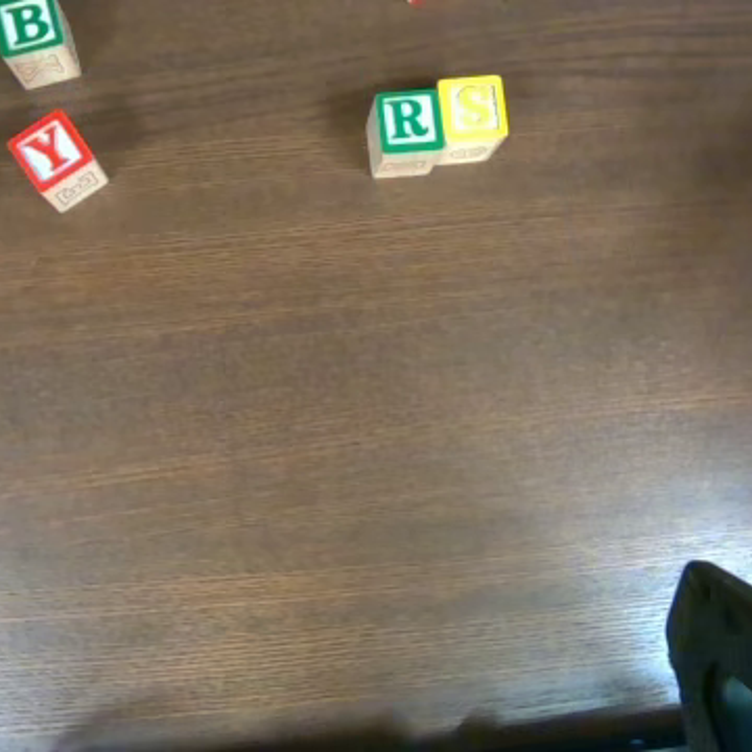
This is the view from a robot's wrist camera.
move to the red-edged cube seen at [53, 155] in tool frame:
11.1 cm to the left / 2.7 cm up / 25.2 cm forward.
move to the yellow-faced wooden cube seen at [471, 95] in tool frame:
8.3 cm to the right / 5.2 cm up / 27.3 cm forward.
